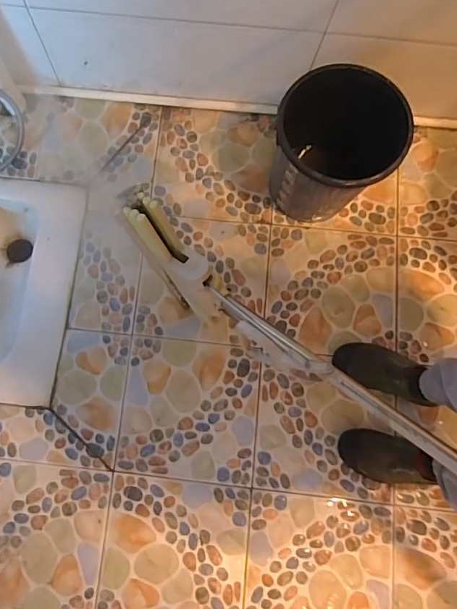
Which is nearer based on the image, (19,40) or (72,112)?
(19,40)

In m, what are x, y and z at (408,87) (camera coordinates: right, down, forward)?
(0.398, -0.487, 0.992)

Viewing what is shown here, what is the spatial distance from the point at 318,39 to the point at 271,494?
0.95 m

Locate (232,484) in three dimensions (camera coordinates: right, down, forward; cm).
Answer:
(0.5, 38.6, 92.8)

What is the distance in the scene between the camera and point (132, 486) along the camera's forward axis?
0.90 m

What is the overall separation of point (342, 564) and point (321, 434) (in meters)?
0.26

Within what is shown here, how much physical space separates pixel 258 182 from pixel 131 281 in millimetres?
398

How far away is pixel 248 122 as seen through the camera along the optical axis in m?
1.09

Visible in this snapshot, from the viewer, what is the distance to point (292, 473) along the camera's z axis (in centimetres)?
93.8

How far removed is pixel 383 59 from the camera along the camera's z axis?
3.038 ft

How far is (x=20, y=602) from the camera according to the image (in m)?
0.84

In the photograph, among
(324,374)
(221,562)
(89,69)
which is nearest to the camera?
(324,374)

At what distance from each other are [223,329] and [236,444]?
0.25 meters

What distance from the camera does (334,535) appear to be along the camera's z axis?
92.6 cm

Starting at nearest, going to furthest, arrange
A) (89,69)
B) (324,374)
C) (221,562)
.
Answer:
(324,374), (221,562), (89,69)

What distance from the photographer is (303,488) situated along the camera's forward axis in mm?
938

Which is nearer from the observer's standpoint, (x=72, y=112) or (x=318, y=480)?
(x=318, y=480)

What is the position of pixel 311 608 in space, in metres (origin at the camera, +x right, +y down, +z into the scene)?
(0.162, 0.614, 0.897)

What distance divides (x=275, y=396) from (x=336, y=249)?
37.5 cm

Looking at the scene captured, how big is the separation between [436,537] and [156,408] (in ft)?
2.10

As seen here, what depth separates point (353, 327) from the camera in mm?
1010

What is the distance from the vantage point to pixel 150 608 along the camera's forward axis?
859mm
